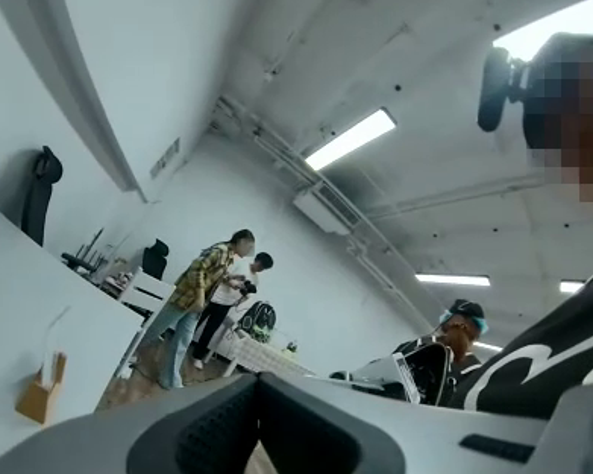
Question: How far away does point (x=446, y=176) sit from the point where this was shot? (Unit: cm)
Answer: 241.6 cm

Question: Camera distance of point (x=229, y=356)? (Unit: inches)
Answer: 114.5 in

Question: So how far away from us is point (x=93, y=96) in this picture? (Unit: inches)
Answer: 31.1 in

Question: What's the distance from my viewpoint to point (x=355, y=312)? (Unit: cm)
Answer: 425.1 cm

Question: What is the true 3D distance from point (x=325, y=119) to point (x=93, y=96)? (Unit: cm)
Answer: 221.6 cm

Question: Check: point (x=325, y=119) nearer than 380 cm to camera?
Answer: Yes

